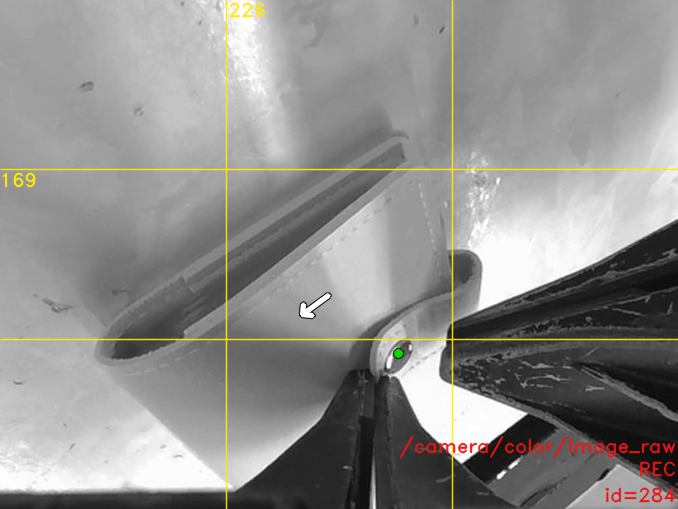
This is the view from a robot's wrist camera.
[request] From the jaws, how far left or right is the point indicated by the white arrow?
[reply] left 1.4 cm
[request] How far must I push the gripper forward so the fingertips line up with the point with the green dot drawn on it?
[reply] 0.5 cm
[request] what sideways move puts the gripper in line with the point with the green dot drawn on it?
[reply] right 0.7 cm
